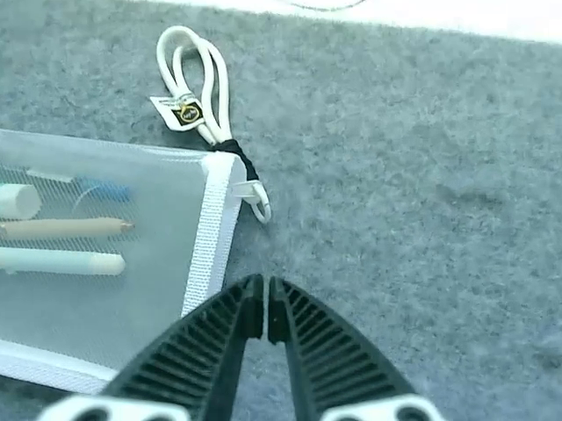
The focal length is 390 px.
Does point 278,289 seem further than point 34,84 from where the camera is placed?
No

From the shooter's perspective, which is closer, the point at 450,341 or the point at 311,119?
the point at 450,341

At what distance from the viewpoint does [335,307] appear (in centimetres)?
20.1

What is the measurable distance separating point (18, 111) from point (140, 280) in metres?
0.146

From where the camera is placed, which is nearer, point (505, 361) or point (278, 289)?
point (278, 289)

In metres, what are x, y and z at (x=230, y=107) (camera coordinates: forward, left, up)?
(0.247, 0.038, 0.065)

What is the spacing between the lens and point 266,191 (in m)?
0.225

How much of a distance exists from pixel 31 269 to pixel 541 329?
26.3 centimetres

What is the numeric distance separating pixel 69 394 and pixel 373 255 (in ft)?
0.549

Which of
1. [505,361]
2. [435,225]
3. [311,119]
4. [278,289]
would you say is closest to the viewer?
[278,289]

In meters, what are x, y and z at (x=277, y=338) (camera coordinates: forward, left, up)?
(0.116, 0.004, -0.037)

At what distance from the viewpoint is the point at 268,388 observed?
7.48 inches

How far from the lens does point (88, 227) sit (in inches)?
8.78

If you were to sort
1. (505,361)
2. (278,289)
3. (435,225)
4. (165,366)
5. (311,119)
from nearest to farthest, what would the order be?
1. (165,366)
2. (278,289)
3. (505,361)
4. (435,225)
5. (311,119)

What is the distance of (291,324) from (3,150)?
0.237 metres

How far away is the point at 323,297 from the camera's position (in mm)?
203

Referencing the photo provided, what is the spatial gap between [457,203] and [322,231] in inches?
2.93

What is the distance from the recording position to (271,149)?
235 mm

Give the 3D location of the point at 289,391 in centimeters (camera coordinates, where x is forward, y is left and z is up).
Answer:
(18.9, 0.1, -8.6)

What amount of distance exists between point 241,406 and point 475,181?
169mm

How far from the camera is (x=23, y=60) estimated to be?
0.890ft

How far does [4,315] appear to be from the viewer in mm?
211

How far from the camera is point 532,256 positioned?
203 mm
